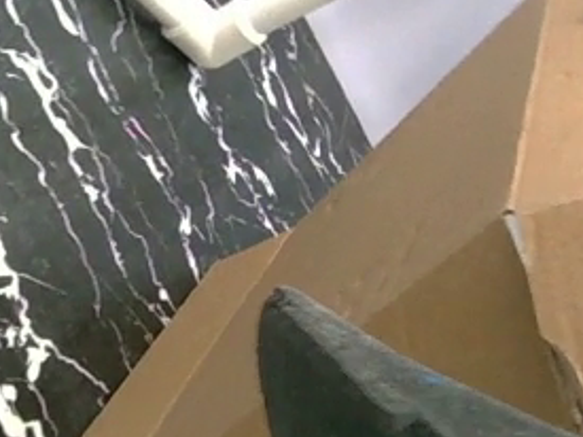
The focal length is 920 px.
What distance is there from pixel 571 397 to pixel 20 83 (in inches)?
13.15

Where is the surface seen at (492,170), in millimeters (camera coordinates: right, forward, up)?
(46, 239, 12)

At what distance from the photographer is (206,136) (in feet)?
1.98

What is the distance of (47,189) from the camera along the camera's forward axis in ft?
1.46

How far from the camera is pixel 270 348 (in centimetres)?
14.8

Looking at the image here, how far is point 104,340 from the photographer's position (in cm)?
44.3

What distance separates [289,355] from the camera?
13.7cm

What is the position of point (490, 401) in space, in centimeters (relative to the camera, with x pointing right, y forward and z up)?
(2.0, 10.6, -1.9)

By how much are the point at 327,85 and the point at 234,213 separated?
0.25m

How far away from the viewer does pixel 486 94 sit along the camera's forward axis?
0.32 metres

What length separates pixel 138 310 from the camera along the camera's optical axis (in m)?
0.47

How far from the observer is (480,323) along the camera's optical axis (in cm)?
21.0

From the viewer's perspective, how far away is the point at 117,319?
458 mm

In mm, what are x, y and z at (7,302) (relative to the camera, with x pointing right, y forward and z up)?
(-126, 394, -38)

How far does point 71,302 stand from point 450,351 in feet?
0.85

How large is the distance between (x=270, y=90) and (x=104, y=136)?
0.23 m
